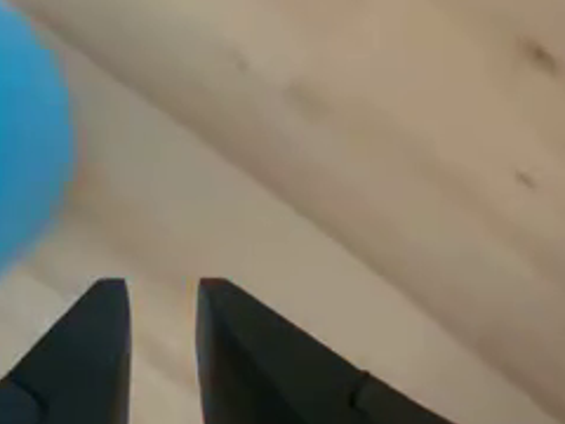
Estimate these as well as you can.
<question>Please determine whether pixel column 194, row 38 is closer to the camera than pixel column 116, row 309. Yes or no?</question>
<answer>No.</answer>
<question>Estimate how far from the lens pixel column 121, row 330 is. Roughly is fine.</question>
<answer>0.09 metres.</answer>
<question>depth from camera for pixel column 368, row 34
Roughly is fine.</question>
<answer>0.20 metres.</answer>
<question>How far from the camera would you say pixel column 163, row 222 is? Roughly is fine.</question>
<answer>0.20 metres.</answer>
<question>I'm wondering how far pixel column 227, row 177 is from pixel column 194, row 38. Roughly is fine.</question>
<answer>0.04 metres.</answer>
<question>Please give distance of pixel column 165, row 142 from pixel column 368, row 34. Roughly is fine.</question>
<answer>0.06 metres.</answer>
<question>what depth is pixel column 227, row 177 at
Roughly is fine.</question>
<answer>0.20 metres.</answer>
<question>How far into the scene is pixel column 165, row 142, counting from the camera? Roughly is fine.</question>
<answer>0.20 metres.</answer>
